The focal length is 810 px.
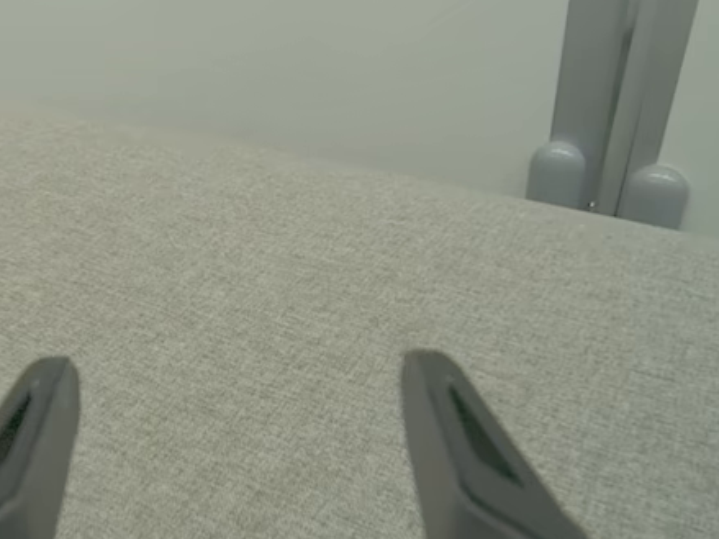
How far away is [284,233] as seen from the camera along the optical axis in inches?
12.14

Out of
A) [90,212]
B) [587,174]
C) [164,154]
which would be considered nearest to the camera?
[90,212]

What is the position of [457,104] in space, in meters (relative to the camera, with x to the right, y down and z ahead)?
(0.072, -0.124, 0.646)

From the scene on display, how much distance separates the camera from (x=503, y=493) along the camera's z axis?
0.290 feet

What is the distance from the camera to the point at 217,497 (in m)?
0.202

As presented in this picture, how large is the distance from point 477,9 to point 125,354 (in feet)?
1.438

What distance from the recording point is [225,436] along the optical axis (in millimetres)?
220

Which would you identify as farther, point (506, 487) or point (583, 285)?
point (583, 285)

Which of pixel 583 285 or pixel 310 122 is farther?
pixel 310 122

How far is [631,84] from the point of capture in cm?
58.1

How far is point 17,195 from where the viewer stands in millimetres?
336

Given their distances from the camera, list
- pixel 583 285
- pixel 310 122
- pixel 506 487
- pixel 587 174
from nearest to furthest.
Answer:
pixel 506 487 → pixel 583 285 → pixel 587 174 → pixel 310 122

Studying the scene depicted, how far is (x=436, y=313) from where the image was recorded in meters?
0.267

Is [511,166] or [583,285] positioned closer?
[583,285]

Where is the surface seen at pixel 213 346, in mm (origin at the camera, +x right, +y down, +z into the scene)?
(-45, 25, 252)

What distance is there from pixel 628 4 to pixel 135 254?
396 mm

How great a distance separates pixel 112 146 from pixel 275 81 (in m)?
0.338

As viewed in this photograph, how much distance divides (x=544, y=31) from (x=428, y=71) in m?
0.089

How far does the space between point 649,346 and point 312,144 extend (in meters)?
0.500

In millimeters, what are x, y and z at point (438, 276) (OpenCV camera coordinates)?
(26, 3, 286)

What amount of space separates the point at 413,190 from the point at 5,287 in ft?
0.548

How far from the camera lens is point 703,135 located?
0.576 m

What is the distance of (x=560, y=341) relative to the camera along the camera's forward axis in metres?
0.257
